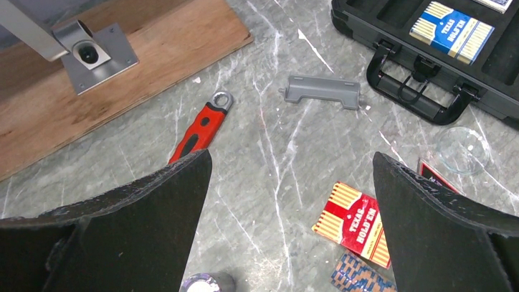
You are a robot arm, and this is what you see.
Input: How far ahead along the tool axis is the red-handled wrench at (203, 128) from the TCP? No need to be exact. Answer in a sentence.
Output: The fingertips would come level with the red-handled wrench at (203, 128) after a forward move of 0.18 metres.
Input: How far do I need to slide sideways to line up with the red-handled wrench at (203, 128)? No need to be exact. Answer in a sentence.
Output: In the left-right direction, the red-handled wrench at (203, 128) is displaced from the claw by 0.13 metres to the left.
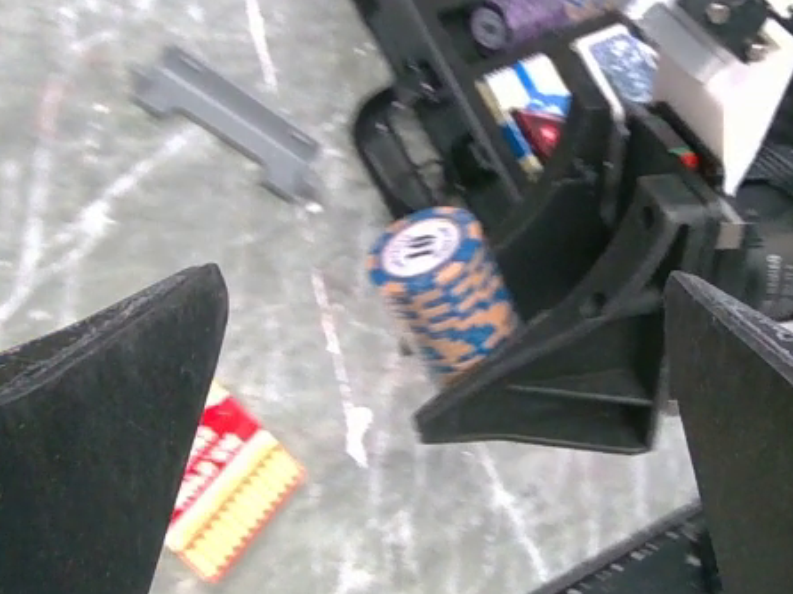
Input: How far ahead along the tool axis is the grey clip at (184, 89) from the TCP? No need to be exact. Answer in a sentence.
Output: The fingertips would come level with the grey clip at (184, 89) after a forward move of 0.24 metres.
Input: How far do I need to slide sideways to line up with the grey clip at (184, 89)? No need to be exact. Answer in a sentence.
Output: In the left-right direction, the grey clip at (184, 89) is displaced from the claw by 0.16 metres to the left.
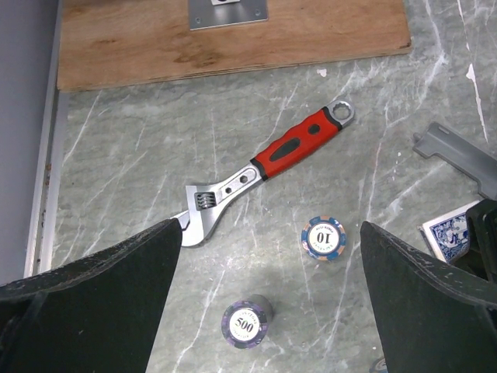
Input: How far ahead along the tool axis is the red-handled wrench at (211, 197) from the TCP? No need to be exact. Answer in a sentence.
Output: The fingertips would come level with the red-handled wrench at (211, 197) after a forward move of 0.15 metres.
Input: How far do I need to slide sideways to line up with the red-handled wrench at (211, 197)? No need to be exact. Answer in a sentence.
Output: In the left-right direction, the red-handled wrench at (211, 197) is displaced from the claw by 0.07 metres to the left.
